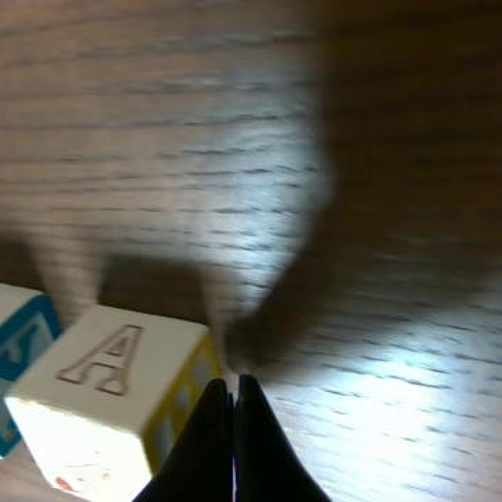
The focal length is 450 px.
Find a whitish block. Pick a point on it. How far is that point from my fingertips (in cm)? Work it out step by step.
Where the fingertips would meet: pixel (223, 415), depth ≈ 9.5 cm
Whitish block: pixel (103, 398), depth ≈ 8.3 cm
Ahead = object depth - fingertip depth = 8.3 - 9.5 = -1.2 cm
Right of the fingertips ≈ -2.2 cm
Down from the fingertips ≈ -0.8 cm
Straight-line distance = sqrt(ahead^2 + right^2 + down^2) = sqrt((-1.2)^2 + (-2.2)^2 + (-0.8)^2) = 2.6 cm
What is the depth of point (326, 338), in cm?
8.6
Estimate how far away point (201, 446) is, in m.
0.065
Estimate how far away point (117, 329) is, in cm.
9.8
